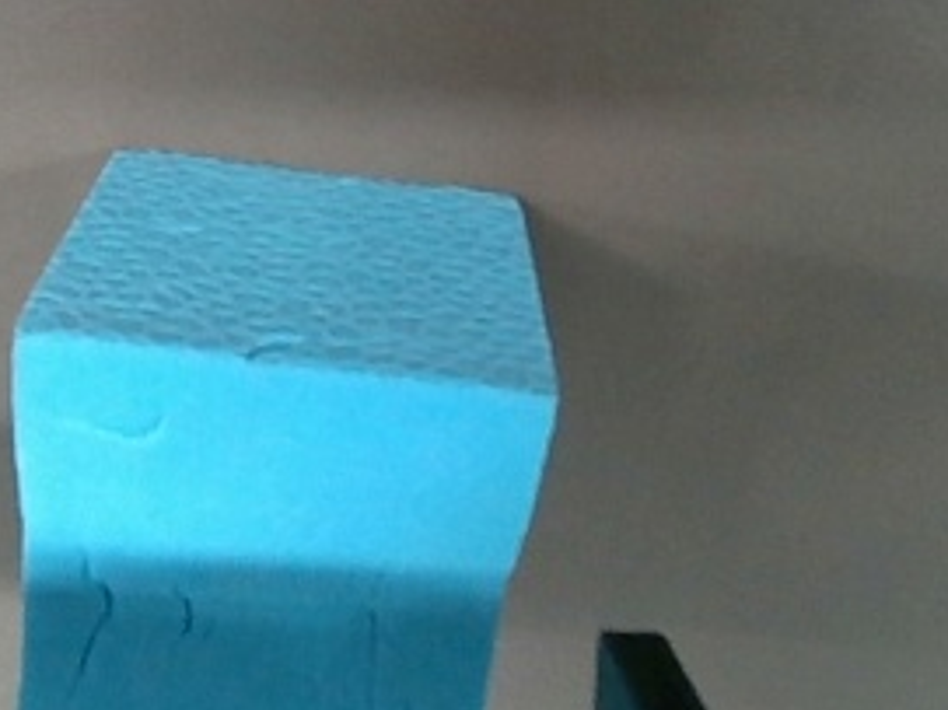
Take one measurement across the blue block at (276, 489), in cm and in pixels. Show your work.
Real span: about 5.9 cm
Opposite edges: (18, 455), (527, 524)
Span in the image = sqrt((527 - 18)^2 + (524 - 455)^2) = 514 px
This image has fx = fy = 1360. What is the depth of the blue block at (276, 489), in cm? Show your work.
Distance = focal length * real span / span in the image = 1360 * 5.9 / 514 = 15.6 cm
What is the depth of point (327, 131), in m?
0.202
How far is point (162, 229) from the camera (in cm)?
18.1
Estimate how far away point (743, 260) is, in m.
0.205
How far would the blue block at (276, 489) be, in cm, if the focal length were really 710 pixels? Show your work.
Distance = focal length * real span / span in the image = 710 * 5.9 / 514 = 8.1 cm
